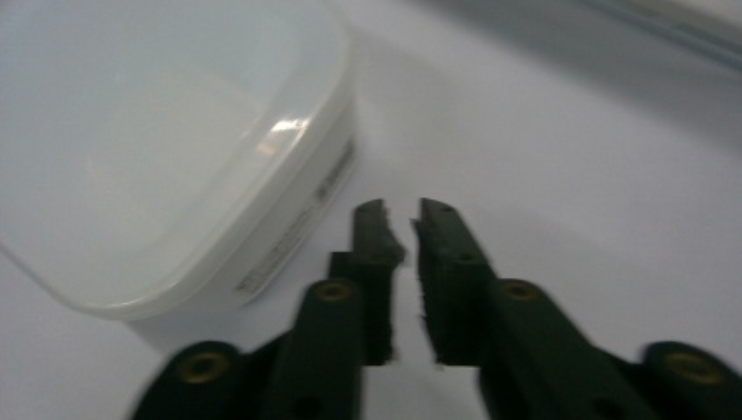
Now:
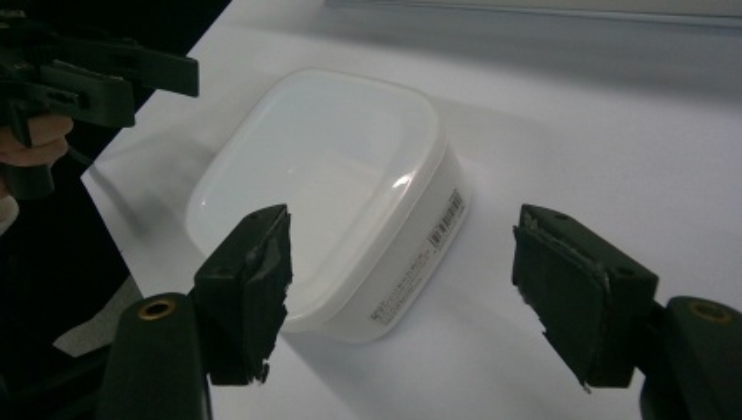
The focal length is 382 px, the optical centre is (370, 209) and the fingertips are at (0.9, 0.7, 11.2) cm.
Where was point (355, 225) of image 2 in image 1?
[226, 176]
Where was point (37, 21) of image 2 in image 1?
out of view
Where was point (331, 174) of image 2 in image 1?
[189, 96]
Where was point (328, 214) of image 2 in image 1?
[183, 153]
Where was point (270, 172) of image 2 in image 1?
[83, 72]
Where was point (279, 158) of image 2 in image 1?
[99, 53]
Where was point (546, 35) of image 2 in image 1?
out of view
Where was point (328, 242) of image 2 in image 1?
[184, 193]
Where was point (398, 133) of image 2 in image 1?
[290, 59]
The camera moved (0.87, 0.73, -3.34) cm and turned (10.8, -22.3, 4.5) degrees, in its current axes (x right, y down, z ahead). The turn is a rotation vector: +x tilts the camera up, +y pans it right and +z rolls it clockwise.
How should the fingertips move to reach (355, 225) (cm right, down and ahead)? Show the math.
Match in image 1: (226, 176)
Lens distortion: small
With the camera's turn undone = (226, 176) rotated by (-10.8, 22.3, -4.5) degrees = (382, 254)
Disparity in y = 254 - 225 = 29 px
Pixels from centre = 254 - 209 = 45 px
Depth = (focal length * move down - pixels from centre * move ahead) / disparity = (382 * 0.73 - 45 * (-3.34)) / 29 = (278.86 - (-150.3)) / 29 = 429.16 / 29 = 14.8 cm
Right of the camera = (x - centre x) * depth / focal length = (355 - 370) * 14.8 / 382 = -0.6 cm
Down from the camera = (y - centre y) * depth / focal length = (225 - 209) * 14.8 / 382 = 0.6 cm
From the fingertips = (right, down, depth) - fingertips = (-0.6, 0.6, 14.8) - (0.9, 0.7, 11.2) = (-1.5, -0.1, 3.6) cm
Between the fingers? no
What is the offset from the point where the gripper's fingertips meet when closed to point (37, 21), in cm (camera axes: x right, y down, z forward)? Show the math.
Match in image 1: out of view, so can't triangulate
Depth: about 22.7 cm
Right of the camera: about -19.9 cm
Down from the camera: about -11.3 cm
From the fingertips = (right, down, depth) - fingertips = (-19.9, -11.3, 22.7) - (0.9, 0.7, 11.2) = (-20.8, -12.0, 11.5) cm
Between the fingers? no
